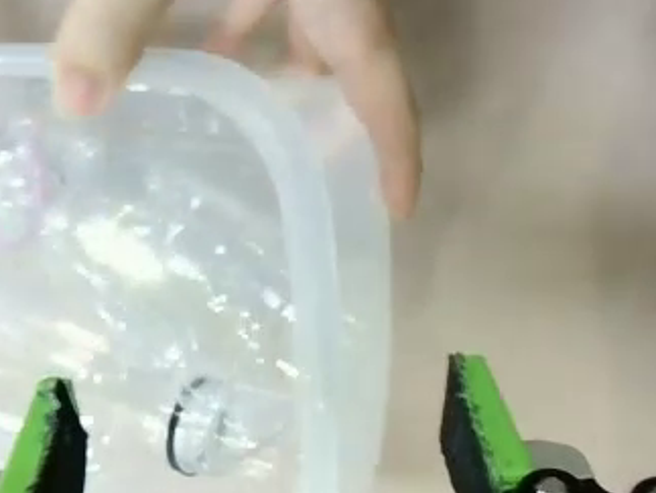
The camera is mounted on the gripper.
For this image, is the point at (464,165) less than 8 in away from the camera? no
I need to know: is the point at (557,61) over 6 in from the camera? yes
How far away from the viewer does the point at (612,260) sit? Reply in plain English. The point at (612,260) has a depth from the camera of 12 in.
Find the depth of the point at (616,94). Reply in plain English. The camera is separated from the point at (616,94) by 11 in.
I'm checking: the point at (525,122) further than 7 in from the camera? yes
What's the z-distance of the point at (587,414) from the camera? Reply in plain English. The range from the camera to the point at (587,414) is 12 in.
